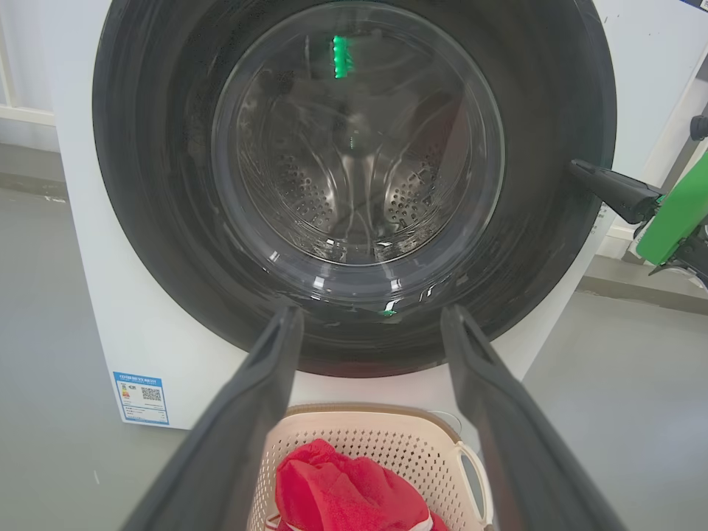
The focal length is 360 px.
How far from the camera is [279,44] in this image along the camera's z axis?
1.117 ft

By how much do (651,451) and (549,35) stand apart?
977 millimetres

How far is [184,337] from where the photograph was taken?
1.574 feet

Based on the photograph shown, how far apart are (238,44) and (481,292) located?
14.50 inches

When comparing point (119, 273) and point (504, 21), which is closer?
point (504, 21)

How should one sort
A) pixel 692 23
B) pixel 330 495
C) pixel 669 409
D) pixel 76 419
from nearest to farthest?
pixel 692 23 → pixel 330 495 → pixel 76 419 → pixel 669 409

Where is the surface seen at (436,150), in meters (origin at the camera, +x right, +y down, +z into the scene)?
(0.095, -0.131, 0.410)

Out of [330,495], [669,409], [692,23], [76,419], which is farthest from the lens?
[669,409]

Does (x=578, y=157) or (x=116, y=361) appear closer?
(x=578, y=157)

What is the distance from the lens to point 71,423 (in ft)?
1.772

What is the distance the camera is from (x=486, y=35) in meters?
0.325

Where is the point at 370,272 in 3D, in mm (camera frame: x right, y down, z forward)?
(23, 10, 473)

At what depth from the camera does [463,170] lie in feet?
1.354

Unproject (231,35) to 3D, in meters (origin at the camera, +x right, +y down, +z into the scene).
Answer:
(-0.108, -0.203, 0.325)

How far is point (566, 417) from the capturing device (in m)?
0.811

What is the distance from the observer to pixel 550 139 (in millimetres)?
353

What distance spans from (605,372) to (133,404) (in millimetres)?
1195

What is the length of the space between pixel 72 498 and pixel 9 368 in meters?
0.277

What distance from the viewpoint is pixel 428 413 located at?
0.547 m

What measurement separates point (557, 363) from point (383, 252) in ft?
2.683

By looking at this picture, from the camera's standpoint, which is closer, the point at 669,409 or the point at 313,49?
the point at 313,49

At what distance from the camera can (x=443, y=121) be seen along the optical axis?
15.43 inches

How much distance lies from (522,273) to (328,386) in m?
0.319
